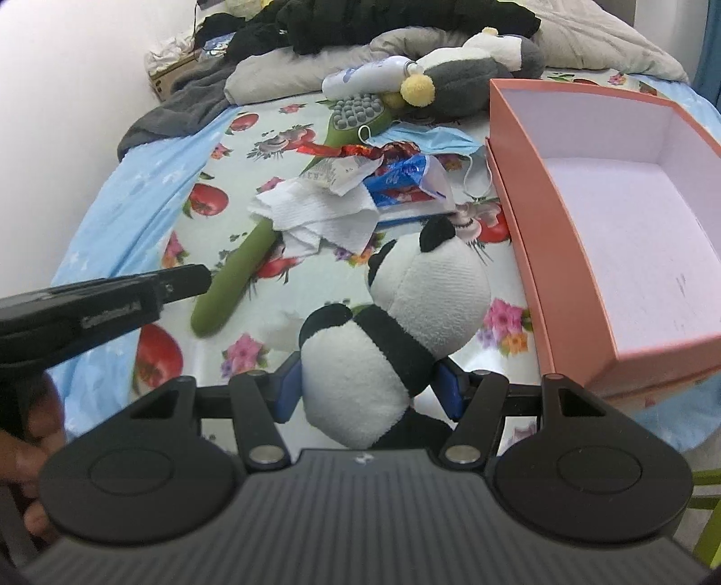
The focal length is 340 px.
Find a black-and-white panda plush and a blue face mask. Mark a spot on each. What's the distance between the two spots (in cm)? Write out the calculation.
Black-and-white panda plush: at (366, 364), depth ≈ 11.2 cm
Blue face mask: at (434, 141), depth ≈ 44.0 cm
Gap in the image plane ≈ 24.4 cm
Depth gap = 44.0 − 11.2 = 32.8 cm
Straight-line distance = √(gap in the image plane² + depth gap²) = √(24.4² + 32.8²) = 40.9 cm
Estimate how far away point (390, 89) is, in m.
0.455
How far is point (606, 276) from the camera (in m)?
0.280
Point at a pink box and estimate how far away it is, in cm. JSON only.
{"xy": [607, 179], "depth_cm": 35.4}
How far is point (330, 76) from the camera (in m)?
0.543
